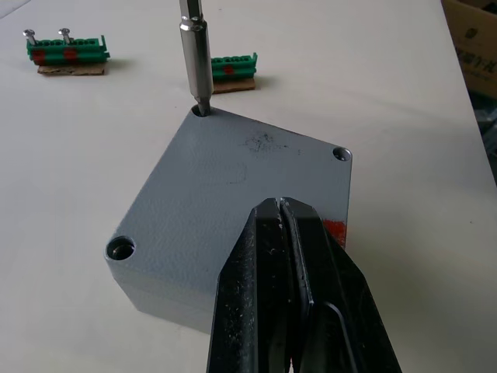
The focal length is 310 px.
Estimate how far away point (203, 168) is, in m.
0.115
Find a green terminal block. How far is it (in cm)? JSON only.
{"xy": [235, 67], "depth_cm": 22.1}
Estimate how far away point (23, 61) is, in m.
0.211
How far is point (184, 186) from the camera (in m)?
0.109
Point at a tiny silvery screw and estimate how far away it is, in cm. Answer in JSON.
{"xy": [28, 33], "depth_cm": 19.0}
